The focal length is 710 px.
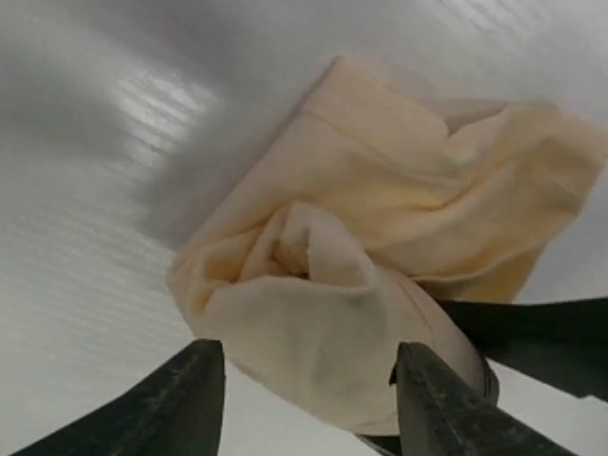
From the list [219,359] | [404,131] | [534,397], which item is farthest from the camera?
[534,397]

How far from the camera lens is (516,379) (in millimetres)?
285

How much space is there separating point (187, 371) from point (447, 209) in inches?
4.43

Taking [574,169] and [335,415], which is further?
[574,169]

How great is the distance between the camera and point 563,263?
0.837 feet

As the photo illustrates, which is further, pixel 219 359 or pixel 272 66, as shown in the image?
pixel 272 66

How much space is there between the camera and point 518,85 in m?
0.205

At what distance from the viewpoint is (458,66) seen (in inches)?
7.68

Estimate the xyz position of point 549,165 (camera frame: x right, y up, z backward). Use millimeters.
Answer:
(76, 19, -217)

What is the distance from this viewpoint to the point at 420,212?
209mm

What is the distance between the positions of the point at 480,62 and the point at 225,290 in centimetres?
9.4

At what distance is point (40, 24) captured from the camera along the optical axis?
15.5 centimetres

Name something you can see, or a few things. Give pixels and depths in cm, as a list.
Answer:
- roll (350, 270): 17.2 cm

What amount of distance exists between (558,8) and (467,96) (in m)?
0.034

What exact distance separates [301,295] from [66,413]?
9.4 centimetres

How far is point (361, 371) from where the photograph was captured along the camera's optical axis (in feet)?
0.582

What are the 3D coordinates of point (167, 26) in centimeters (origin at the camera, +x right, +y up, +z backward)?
(-3.0, 4.5, -16.4)

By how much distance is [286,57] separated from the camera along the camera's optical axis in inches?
6.97
